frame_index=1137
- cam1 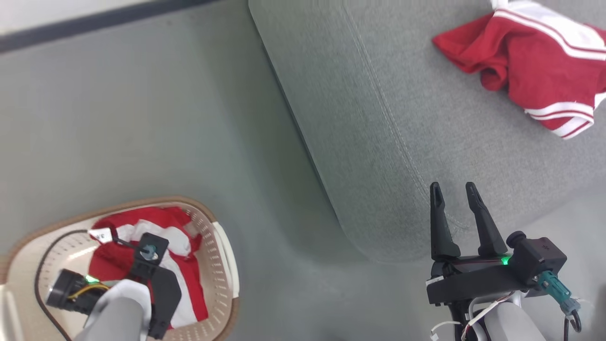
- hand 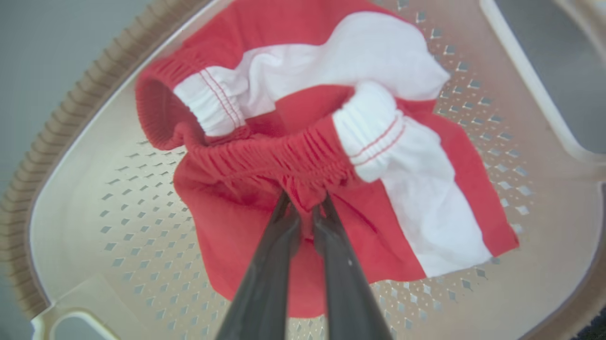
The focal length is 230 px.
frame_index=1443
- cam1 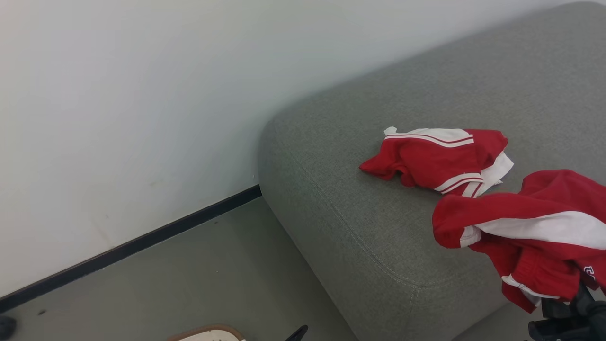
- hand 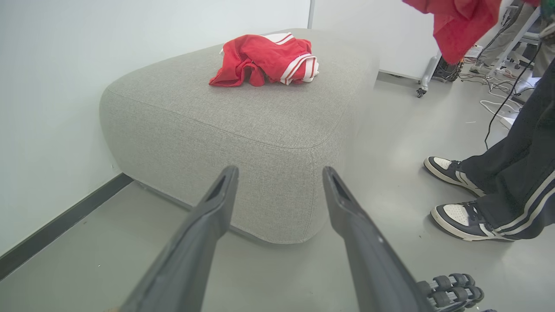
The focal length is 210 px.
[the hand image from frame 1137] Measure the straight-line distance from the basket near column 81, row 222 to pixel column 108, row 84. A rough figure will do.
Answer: roughly 11 cm
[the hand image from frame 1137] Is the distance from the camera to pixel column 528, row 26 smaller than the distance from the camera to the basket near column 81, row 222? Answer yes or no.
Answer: No.
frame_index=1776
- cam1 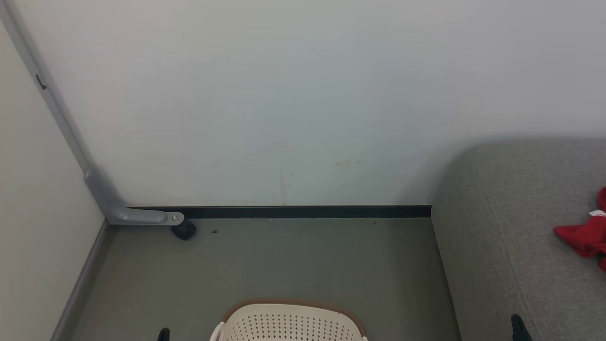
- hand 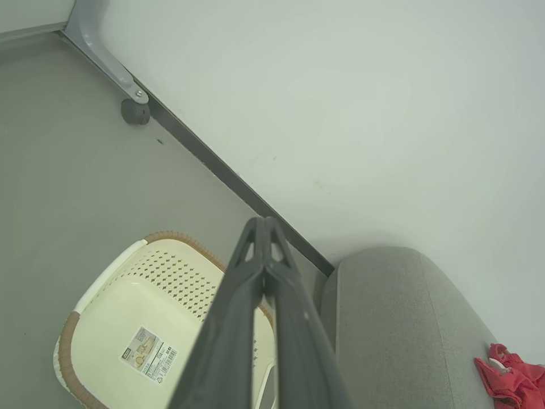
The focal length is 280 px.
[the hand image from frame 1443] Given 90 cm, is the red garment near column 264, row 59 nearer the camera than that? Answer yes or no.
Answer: Yes.
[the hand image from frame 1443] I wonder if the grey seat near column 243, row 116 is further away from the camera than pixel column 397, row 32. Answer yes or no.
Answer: No.
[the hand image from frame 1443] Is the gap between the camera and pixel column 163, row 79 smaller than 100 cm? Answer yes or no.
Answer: Yes.
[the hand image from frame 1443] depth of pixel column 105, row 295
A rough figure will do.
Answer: Estimated at 44 cm.
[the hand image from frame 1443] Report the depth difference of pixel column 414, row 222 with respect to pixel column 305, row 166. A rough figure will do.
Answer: Close to 30 cm.
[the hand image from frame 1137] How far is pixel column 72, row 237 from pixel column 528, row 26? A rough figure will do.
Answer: I get 46 cm.
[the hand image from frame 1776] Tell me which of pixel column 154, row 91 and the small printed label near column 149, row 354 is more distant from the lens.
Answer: Farther: pixel column 154, row 91
